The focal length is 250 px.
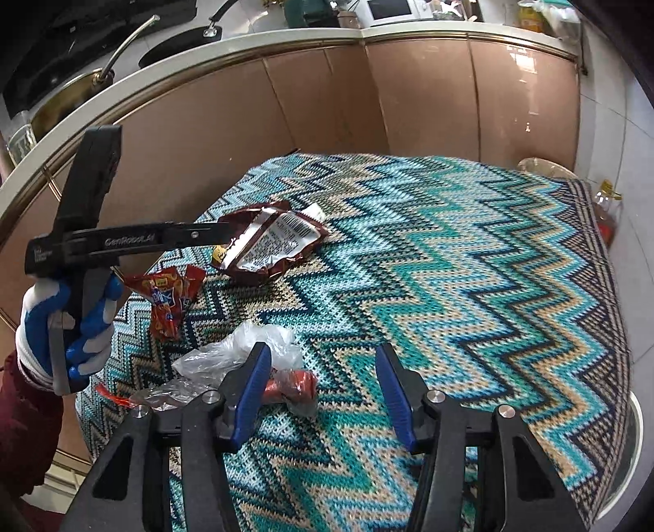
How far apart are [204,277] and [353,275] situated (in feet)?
0.589

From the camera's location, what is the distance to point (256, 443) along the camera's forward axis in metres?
0.140

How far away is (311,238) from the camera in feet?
0.770

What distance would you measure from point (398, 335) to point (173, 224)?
17.5 cm

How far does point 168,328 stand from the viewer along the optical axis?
0.206 m

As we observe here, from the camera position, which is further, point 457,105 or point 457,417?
point 457,105

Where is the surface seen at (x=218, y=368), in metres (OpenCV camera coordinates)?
(-0.074, 0.059, 0.160)

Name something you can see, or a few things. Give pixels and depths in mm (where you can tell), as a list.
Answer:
- small red wrapper (292,384): 124 mm
- worktop (196,53)
- oil bottle (605,213)

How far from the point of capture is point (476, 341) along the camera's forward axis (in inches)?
5.66

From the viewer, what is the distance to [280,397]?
0.468 feet

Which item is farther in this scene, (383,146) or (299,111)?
(383,146)

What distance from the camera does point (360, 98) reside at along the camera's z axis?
0.801 metres

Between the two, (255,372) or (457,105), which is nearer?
(255,372)

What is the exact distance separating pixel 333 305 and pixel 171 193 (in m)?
0.450

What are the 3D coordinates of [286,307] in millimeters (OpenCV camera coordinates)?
(-31, 19, 210)

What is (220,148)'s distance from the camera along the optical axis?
1.580 feet

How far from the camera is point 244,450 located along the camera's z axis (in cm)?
13.8

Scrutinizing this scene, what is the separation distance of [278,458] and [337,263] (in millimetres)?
167
